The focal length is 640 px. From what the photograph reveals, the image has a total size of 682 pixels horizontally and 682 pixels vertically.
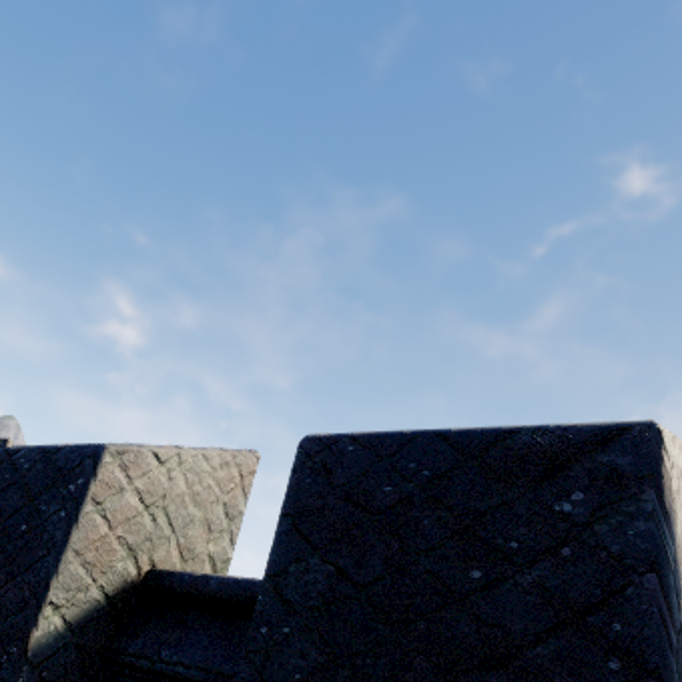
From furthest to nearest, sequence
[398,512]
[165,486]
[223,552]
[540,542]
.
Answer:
[223,552] → [165,486] → [398,512] → [540,542]

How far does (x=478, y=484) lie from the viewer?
2108 mm

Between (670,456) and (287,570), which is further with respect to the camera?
(287,570)

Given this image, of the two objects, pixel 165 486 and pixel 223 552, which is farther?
pixel 223 552

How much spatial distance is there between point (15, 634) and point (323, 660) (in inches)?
64.3

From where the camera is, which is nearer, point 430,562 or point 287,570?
point 430,562

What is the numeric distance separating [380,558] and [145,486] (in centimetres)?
177

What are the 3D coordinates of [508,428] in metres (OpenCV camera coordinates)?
(0.58, 0.33, 2.21)

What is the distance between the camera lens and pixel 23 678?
2.66 meters

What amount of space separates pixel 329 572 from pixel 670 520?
1090 millimetres

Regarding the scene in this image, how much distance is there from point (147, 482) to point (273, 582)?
143 cm

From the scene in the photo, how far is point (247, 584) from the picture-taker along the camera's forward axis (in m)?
2.96

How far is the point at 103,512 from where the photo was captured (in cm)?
315

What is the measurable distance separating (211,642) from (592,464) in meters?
1.92

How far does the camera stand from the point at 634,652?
162 cm

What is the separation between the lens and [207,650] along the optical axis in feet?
9.12

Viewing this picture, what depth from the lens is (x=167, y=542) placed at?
3.48 metres

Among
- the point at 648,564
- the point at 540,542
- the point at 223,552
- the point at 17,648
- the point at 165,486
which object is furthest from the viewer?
the point at 223,552

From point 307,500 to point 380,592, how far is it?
489 mm

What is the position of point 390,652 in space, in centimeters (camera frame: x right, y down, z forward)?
(15, 100, 191)

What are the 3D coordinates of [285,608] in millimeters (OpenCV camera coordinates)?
(-194, 972, 2176)

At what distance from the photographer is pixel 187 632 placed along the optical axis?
9.67ft

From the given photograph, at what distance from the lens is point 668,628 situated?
5.38ft
